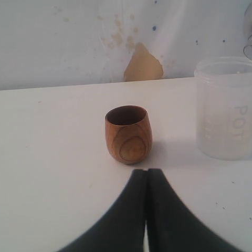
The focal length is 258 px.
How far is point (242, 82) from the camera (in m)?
0.344
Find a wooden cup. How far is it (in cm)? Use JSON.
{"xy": [127, 134], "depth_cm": 37.3}
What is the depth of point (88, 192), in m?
0.363
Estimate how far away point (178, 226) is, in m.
0.072
